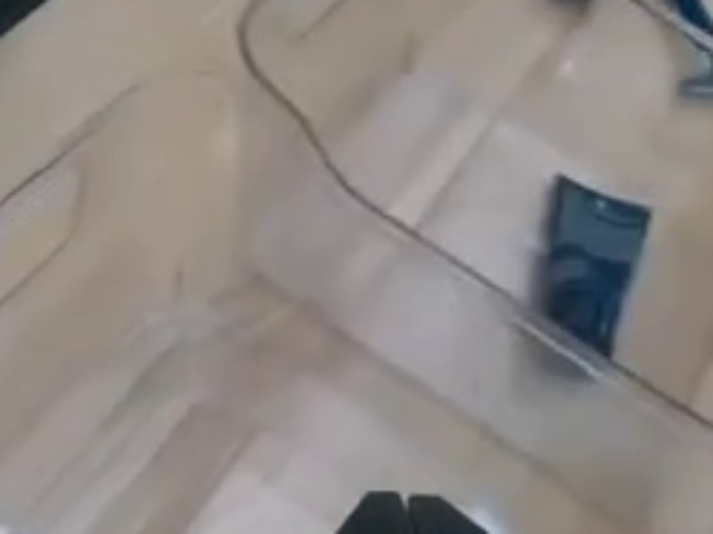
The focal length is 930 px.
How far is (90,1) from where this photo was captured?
0.441 meters

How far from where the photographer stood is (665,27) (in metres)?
0.523

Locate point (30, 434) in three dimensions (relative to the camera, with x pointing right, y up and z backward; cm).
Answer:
(-11.4, -5.9, -31.7)

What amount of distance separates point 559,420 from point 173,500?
154 millimetres

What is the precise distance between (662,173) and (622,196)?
0.030 metres

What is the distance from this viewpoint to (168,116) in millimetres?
412

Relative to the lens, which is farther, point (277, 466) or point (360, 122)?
point (360, 122)

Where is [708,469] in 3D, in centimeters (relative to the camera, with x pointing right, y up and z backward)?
(14.1, -8.2, -37.2)

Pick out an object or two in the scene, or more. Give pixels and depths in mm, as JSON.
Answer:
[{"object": "tray floor", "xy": [251, 495], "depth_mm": 322}]

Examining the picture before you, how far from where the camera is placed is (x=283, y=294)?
373 mm

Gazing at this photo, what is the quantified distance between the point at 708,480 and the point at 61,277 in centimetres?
26.6

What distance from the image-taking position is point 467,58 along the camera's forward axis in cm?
47.4

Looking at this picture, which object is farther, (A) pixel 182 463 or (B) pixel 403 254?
(B) pixel 403 254

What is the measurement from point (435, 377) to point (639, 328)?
3.89 inches

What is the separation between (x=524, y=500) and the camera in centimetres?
34.4

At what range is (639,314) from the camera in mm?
408

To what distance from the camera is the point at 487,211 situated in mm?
422

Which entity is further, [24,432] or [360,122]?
[360,122]
